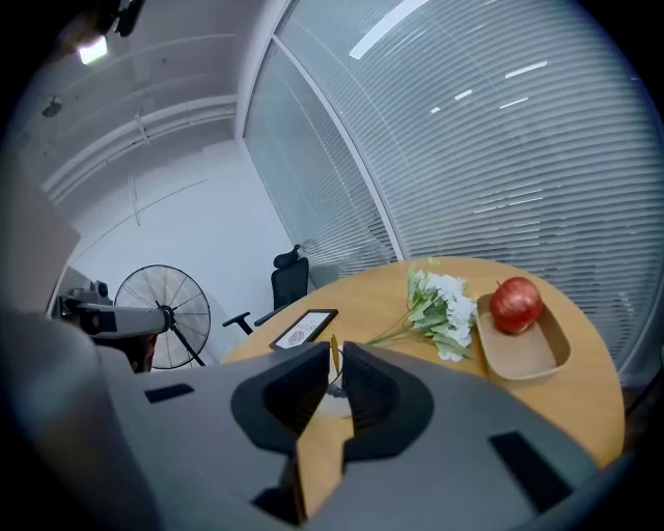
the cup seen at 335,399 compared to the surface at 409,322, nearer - The cup seen at 335,399.
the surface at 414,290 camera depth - 25.5 centimetres.
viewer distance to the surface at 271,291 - 145.6 centimetres.
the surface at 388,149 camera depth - 49.5 centimetres.
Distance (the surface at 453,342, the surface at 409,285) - 12.3 centimetres.
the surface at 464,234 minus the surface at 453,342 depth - 26.0 centimetres.
